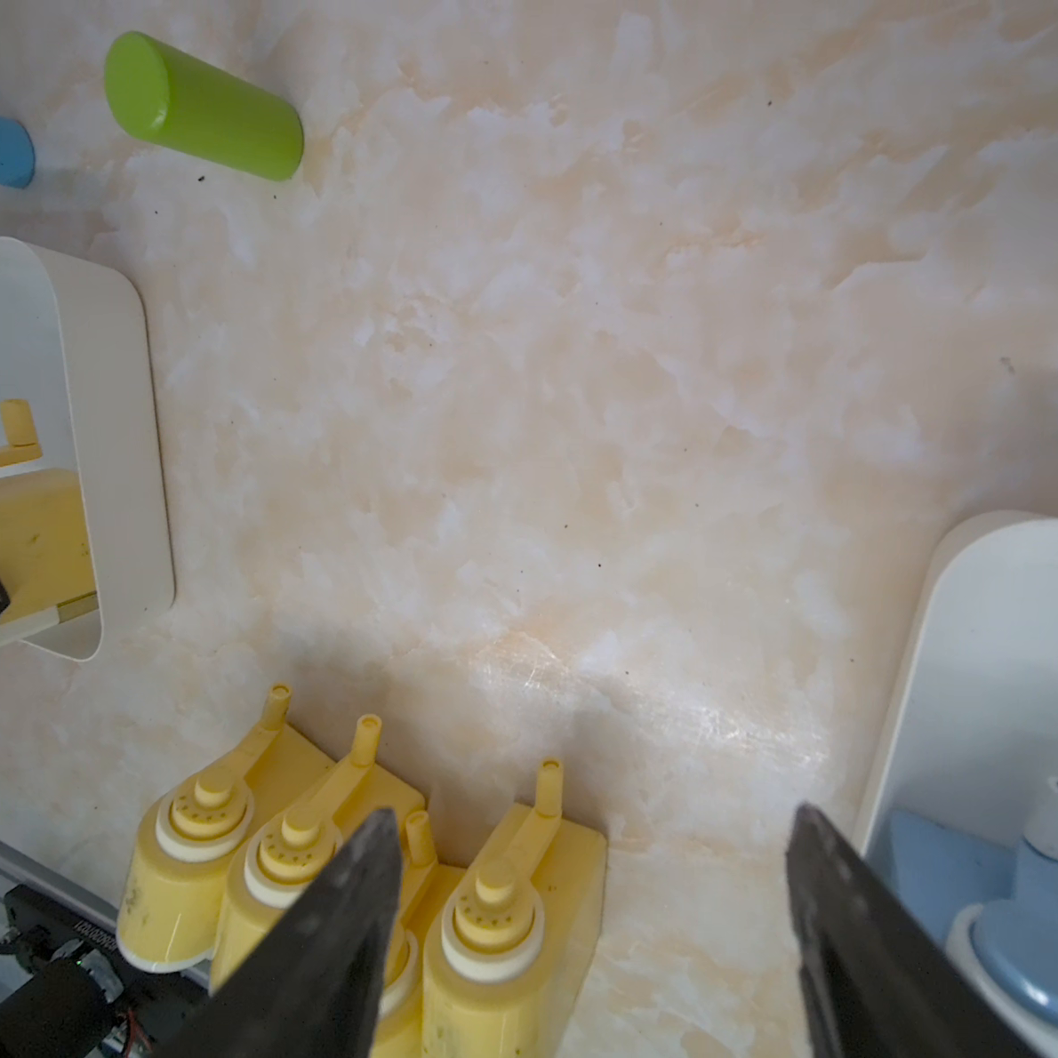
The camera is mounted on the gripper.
The green cylinder measures 3 centimeters across.
Taking depth into account, the yellow sharpener at pixel x=194, y=828 and the green cylinder at pixel x=182, y=105 are 25 centimeters apart.
Of the green cylinder and the yellow sharpener at pixel x=194, y=828, the lower depth value goes to the green cylinder.
